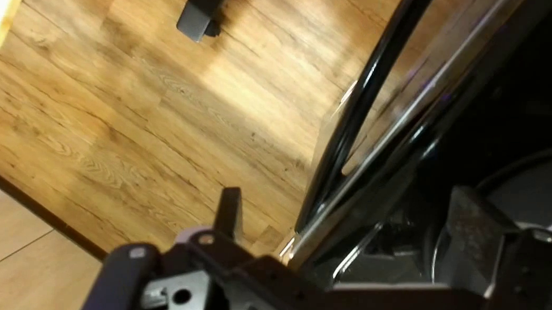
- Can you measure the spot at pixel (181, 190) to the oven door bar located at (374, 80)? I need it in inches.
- 41.7 in
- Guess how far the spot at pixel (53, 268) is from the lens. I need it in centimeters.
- 116.4 cm
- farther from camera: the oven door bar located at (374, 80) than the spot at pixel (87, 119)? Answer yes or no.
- no
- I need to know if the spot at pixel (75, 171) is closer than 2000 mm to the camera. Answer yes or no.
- yes
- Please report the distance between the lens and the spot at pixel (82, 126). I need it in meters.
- 1.295 m
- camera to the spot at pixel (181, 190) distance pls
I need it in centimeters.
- 129.5 cm
